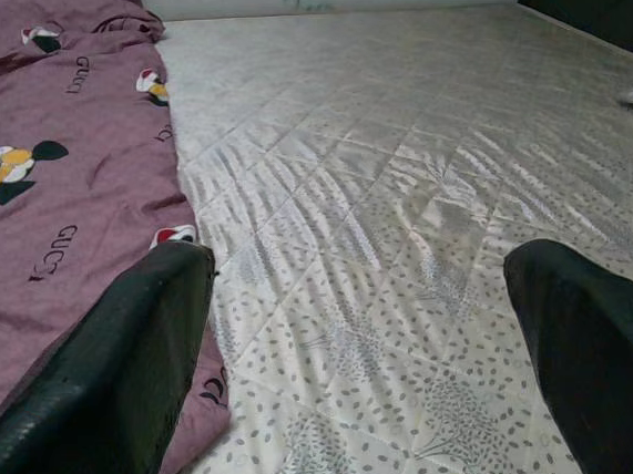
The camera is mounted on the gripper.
Question: Estimate how far from the lens pixel (261, 454) is.
Answer: 40.7cm

Question: Report the depth value at pixel (149, 98).
Answer: 86.6cm

Question: If you stretched a string from pixel (149, 98) straight to pixel (483, 459), how long would it be?
Answer: 80.7cm

Question: What's the distance from my viewpoint to pixel (319, 370)?
Answer: 47.3cm

Question: please estimate depth for pixel (264, 51)
Answer: 111.6cm

Question: Quick one: depth of pixel (256, 137)?
Answer: 80.8cm

Question: Who's closer to the camera, pixel (483, 459) or pixel (573, 265)?
Answer: pixel (573, 265)

